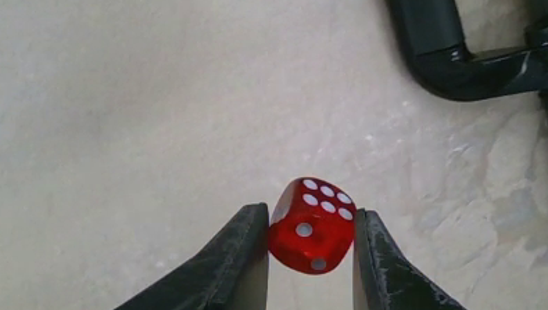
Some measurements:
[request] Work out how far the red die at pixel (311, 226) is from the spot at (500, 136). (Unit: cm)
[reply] 17.3 cm
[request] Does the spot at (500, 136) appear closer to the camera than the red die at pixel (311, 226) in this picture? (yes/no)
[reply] No
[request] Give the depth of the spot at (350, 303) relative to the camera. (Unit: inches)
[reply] 3.4 in
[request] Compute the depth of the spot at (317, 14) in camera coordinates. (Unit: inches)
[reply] 9.4 in
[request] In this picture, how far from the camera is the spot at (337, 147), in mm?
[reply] 257 mm
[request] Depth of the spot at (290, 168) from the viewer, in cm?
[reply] 25.6 cm
